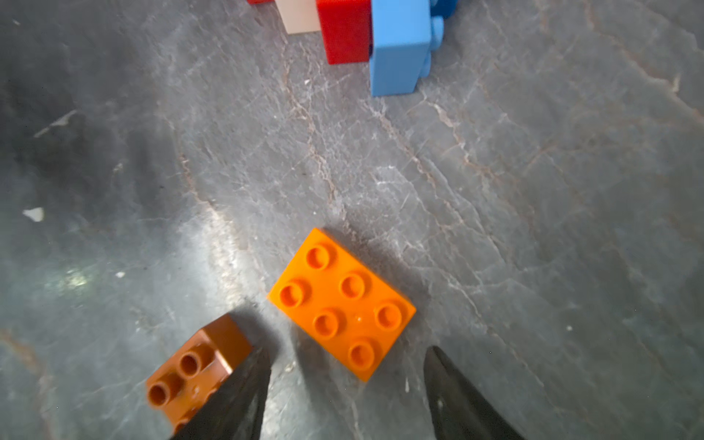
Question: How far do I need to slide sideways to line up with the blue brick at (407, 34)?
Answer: Roughly 2 centimetres right.

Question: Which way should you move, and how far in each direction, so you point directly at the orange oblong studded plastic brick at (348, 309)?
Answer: Move 0 centimetres right and 2 centimetres up.

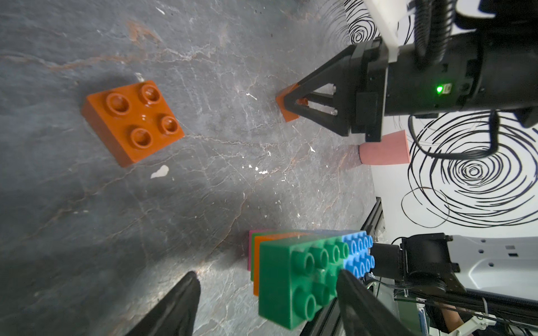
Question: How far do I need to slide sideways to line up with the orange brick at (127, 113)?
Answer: Roughly 6 centimetres left.

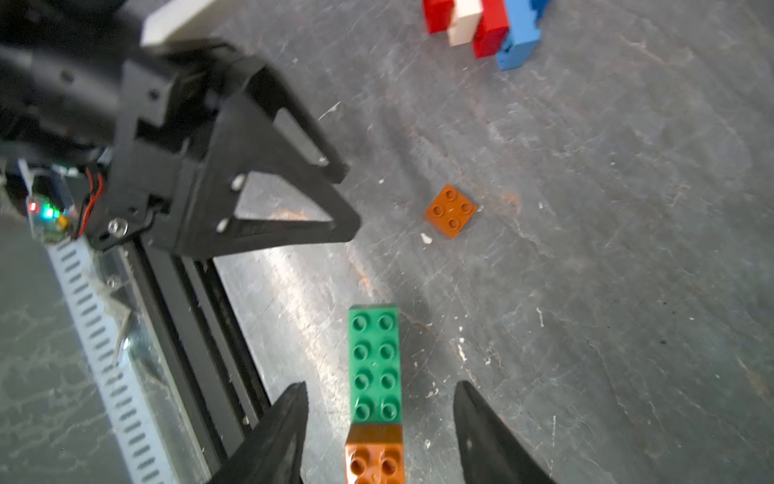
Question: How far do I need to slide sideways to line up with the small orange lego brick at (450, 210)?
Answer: Roughly 6 centimetres right.

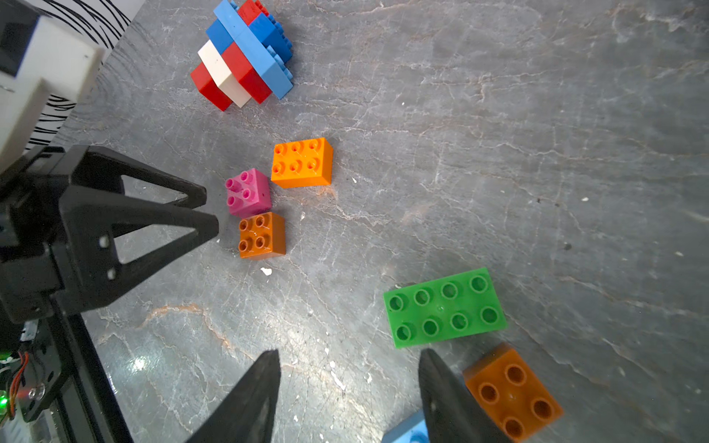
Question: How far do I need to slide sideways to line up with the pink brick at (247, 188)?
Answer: Roughly 9 centimetres left.

